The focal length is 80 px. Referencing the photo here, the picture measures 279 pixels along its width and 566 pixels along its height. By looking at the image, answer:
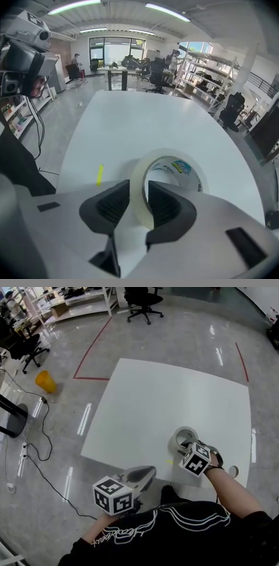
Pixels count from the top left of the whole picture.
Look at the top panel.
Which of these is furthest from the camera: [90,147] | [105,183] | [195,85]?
[195,85]

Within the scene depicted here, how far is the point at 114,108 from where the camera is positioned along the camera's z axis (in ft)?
0.906

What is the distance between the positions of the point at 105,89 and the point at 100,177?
3075 mm

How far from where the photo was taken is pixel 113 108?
0.901 ft

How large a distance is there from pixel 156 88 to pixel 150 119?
290.1cm

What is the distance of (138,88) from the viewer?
2786 mm

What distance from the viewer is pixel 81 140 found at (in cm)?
17.8

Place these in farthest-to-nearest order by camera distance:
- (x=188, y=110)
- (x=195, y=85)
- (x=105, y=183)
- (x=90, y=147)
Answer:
(x=195, y=85), (x=188, y=110), (x=90, y=147), (x=105, y=183)

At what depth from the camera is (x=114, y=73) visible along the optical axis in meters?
4.270

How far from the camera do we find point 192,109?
36.2cm

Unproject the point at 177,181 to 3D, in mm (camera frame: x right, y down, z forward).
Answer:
(70, 77, 134)

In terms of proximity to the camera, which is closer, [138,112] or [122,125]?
[122,125]

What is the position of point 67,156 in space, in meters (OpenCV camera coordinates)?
(-0.160, 0.037, 0.147)

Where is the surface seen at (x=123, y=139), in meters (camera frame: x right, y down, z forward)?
(-0.038, 0.001, 0.200)

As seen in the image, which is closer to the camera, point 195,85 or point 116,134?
point 116,134

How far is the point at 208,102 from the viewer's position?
2.698 metres

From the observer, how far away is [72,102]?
5.839ft

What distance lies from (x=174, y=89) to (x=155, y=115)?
156.48 inches

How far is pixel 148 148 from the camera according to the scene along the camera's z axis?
7.59 inches

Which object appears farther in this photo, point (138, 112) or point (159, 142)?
point (138, 112)

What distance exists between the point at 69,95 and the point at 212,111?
184.38 inches

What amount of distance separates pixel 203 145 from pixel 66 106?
2.659 metres

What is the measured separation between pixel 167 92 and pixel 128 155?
355.1 centimetres
